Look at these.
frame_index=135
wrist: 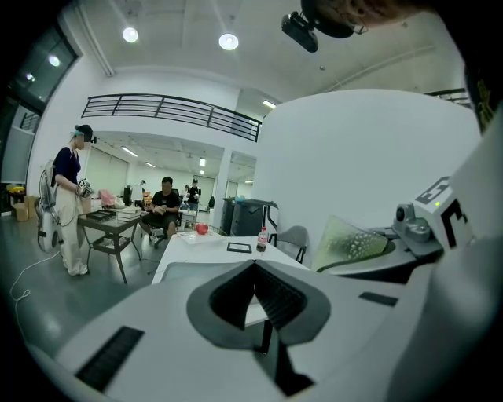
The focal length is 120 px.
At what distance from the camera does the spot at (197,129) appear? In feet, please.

8.8 feet.

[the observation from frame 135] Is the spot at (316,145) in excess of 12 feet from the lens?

No.

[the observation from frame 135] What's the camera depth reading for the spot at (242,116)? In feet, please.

10.4 feet.

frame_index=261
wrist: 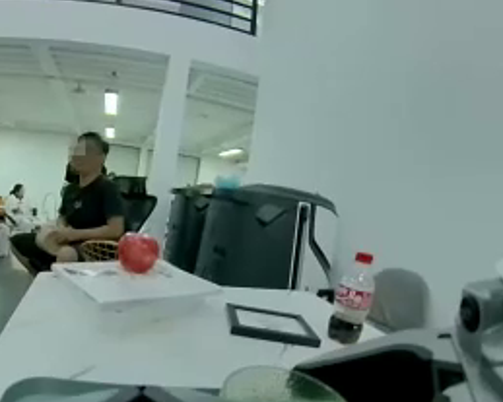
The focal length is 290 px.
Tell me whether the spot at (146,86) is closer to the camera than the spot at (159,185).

No.

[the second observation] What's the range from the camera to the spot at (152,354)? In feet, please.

1.1 feet.

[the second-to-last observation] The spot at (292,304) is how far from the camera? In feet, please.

0.2 feet.

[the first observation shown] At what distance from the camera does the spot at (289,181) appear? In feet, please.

6.6 feet.

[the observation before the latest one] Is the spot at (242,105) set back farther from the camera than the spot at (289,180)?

Yes.

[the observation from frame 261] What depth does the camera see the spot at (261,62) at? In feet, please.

10.2 feet.

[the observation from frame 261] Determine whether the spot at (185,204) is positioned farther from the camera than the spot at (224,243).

Yes.

